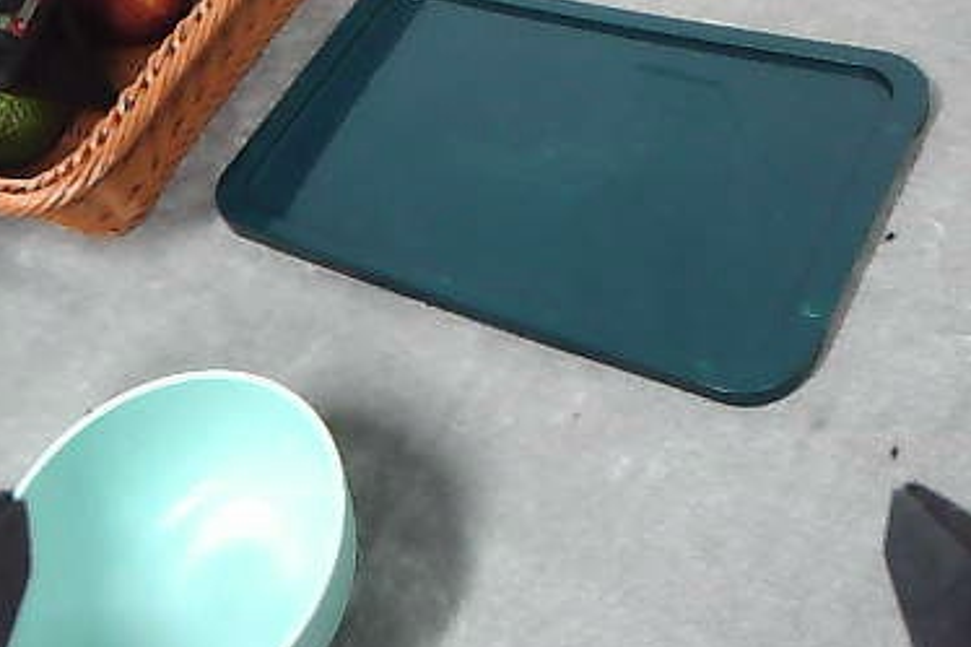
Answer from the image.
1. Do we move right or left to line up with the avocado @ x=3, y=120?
Left
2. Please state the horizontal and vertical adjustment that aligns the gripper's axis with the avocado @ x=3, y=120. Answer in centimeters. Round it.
Left by 20 cm, down by 6 cm
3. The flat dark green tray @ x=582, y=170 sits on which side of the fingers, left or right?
Right
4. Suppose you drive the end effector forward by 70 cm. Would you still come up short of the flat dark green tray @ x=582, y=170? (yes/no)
No
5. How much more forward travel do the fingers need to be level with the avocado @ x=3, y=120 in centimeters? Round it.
Roughly 39 cm
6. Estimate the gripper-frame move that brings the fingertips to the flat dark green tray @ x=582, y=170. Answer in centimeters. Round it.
Right by 5 cm, down by 7 cm, forward by 34 cm
